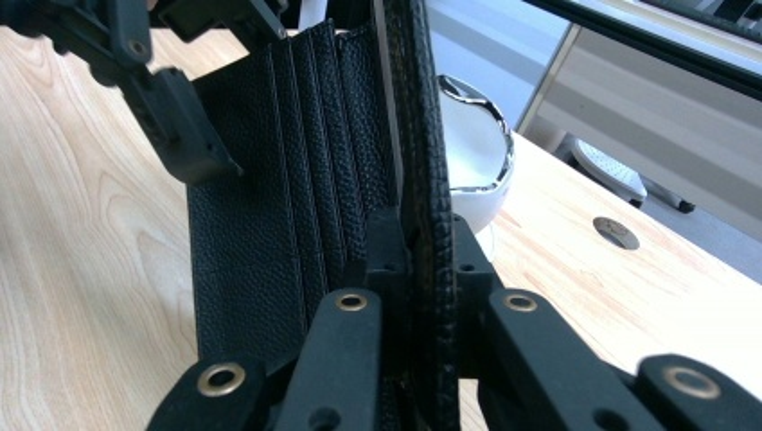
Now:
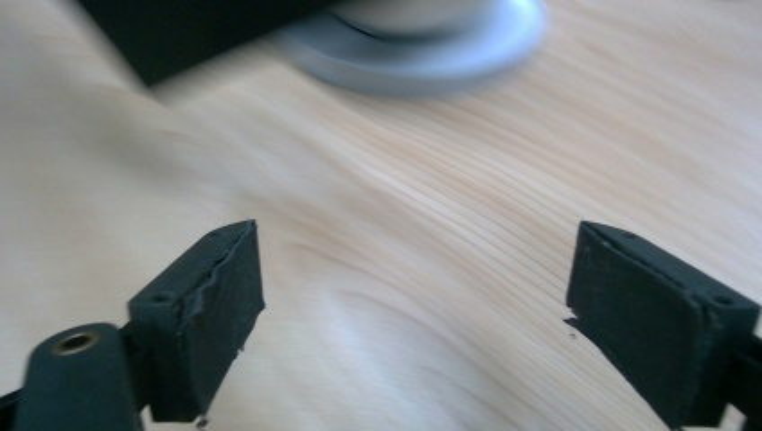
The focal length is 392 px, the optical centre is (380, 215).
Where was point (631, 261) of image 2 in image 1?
on the gripper
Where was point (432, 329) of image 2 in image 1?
out of view
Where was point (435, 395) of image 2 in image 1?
out of view
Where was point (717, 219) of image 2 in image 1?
out of view
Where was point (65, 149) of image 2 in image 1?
[87, 288]
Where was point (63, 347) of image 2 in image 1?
on the gripper
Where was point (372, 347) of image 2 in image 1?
out of view
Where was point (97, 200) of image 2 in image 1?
[107, 347]
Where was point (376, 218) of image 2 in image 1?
hidden
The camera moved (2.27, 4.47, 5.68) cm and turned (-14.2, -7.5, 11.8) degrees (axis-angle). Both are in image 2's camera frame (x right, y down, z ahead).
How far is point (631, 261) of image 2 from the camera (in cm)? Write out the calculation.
Match in image 1: it moves with the camera, so can't triangulate
Estimated depth: about 7.7 cm
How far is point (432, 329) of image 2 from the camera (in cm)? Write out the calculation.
Match in image 1: out of view, so can't triangulate
Estimated depth: about 13.8 cm
